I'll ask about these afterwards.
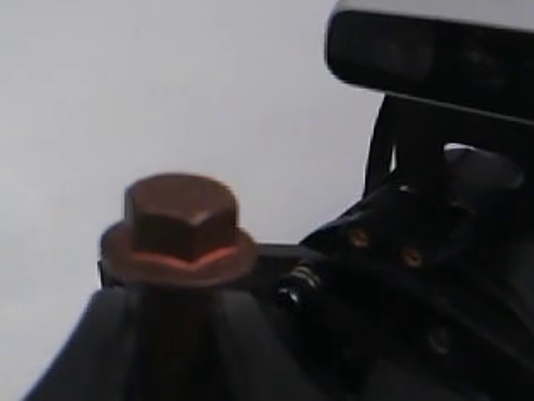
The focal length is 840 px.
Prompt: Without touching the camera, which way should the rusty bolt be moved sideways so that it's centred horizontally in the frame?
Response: Right

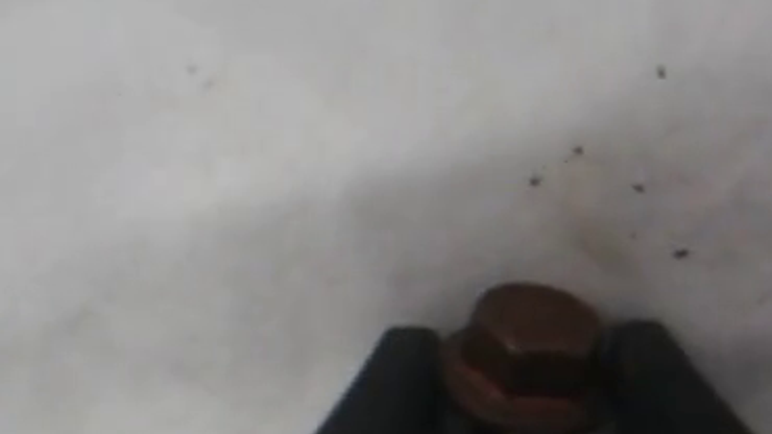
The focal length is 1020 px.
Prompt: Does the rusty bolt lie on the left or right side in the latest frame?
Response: Right

